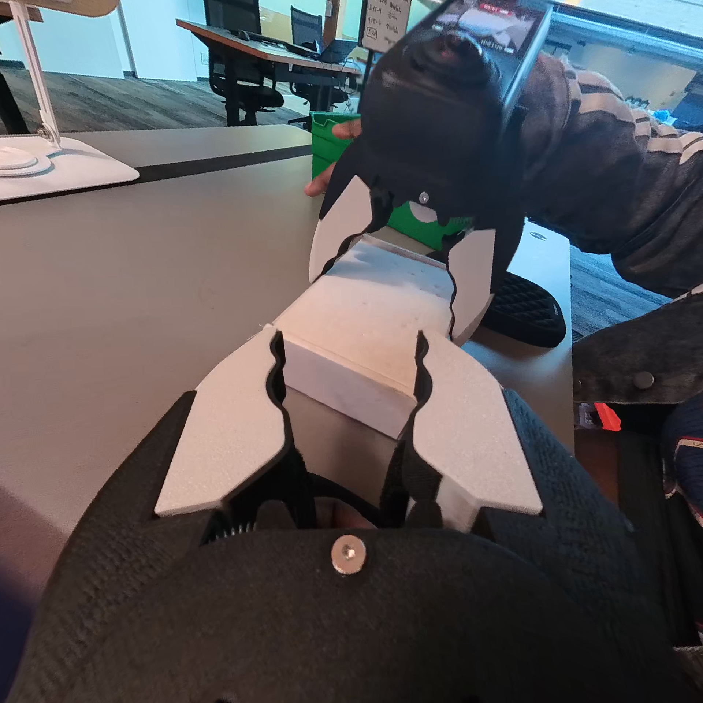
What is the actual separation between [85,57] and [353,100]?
295.4 cm

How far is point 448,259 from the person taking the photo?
0.620 feet

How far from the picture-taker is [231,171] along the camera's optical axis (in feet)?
1.59

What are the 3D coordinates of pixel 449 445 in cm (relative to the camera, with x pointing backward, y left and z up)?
(-7.2, -2.4, -2.3)

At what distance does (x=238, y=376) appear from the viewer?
96mm

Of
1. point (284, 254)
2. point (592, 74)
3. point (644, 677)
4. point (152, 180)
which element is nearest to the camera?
point (644, 677)

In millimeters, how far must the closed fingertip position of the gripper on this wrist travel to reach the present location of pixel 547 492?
100

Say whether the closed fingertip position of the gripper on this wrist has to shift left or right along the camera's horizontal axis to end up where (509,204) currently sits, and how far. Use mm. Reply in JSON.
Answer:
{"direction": "right", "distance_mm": 88}

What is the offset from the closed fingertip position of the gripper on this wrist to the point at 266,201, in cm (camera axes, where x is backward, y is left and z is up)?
(-29.0, 12.5, 21.1)

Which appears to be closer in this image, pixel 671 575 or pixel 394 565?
pixel 394 565

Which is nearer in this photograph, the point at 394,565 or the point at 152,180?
the point at 394,565

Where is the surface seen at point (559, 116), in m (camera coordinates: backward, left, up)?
(-0.191, -0.134, 0.152)

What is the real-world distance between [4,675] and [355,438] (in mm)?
171

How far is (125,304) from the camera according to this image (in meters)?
0.24

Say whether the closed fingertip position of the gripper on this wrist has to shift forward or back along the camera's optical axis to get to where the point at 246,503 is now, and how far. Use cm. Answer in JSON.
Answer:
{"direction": "back", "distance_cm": 7.9}

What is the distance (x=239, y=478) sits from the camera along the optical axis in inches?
2.58

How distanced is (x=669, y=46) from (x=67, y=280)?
7.01 meters

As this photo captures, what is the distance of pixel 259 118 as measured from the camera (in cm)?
361.9

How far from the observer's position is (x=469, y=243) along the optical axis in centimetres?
18.0

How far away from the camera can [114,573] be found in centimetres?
5.1

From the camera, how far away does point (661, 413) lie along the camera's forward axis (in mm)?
267

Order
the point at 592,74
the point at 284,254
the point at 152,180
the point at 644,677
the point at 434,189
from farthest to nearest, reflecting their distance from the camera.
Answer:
the point at 152,180
the point at 284,254
the point at 592,74
the point at 434,189
the point at 644,677

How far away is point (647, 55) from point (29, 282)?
23.043 ft

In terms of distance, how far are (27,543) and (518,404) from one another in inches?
8.30

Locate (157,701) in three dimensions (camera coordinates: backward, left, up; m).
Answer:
(-0.036, 0.024, -0.043)

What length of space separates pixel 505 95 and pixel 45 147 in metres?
0.56

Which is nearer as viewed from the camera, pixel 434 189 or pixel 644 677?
pixel 644 677
